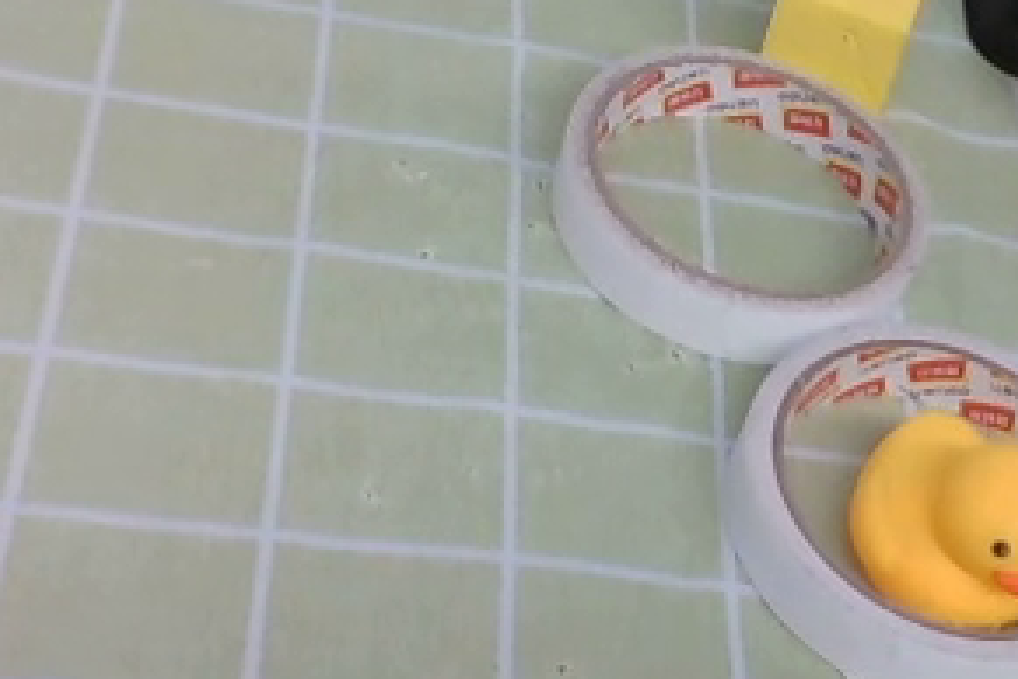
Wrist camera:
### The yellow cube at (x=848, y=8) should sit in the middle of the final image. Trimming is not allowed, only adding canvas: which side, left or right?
right

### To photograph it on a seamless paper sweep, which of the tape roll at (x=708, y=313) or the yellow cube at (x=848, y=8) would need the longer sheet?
the tape roll

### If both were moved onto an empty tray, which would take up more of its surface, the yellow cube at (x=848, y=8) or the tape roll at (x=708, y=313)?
the tape roll

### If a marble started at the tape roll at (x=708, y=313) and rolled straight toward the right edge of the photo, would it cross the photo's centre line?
no

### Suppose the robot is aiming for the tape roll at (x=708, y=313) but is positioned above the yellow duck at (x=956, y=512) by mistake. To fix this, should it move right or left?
left

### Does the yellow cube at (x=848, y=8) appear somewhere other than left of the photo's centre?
yes

